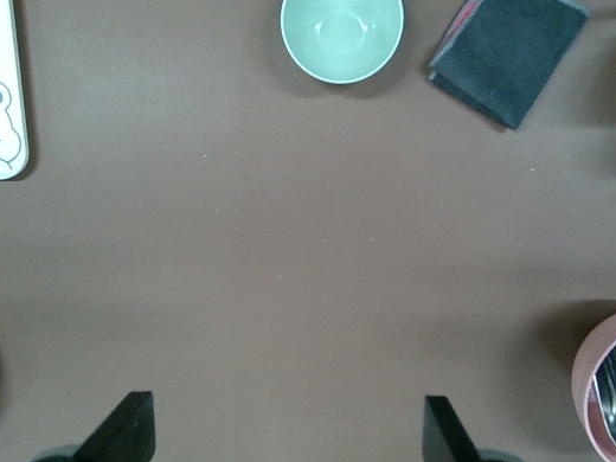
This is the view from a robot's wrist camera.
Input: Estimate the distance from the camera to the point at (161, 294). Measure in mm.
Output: About 562 millimetres.
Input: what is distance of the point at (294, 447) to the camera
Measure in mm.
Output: About 582 millimetres.
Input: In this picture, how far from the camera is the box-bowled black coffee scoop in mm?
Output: No box-bowled black coffee scoop in view, so I can't say.
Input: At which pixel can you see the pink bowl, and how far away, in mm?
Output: (596, 359), 447 millimetres
